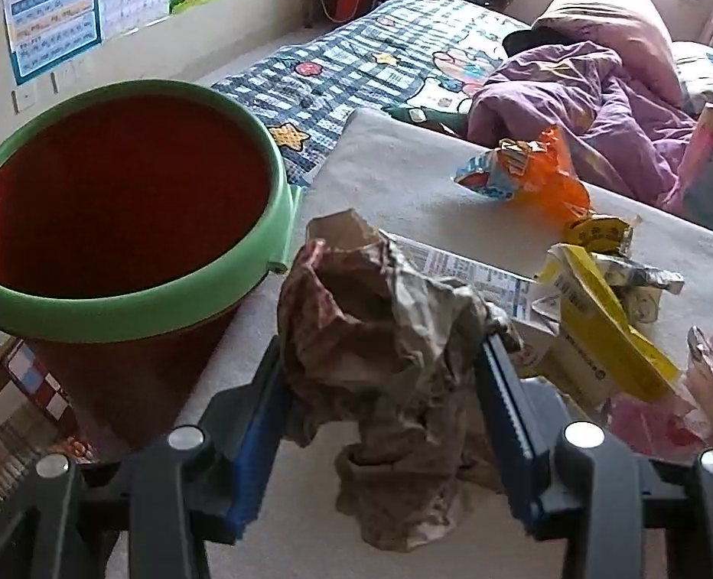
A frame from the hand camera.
is the camera less than 30 centimeters away from the yellow carton at x=602, y=318
Write 1 for yes and 0 for no.
1
Find a pink wrapper and give the pixel.
x=659, y=421
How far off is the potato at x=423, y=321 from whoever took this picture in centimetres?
I can't spot any potato.
What's farther from the viewpoint: the crumpled brown paper bag at x=392, y=284 or pixel x=479, y=506?
Pixel x=479, y=506
Looking at this photo, what's the depth of pixel x=34, y=450 in centimetres?
52.8 centimeters
Give a pixel on a purple quilt, and its distance along the optical axis in centimetres.
x=575, y=92, 102.4 centimeters
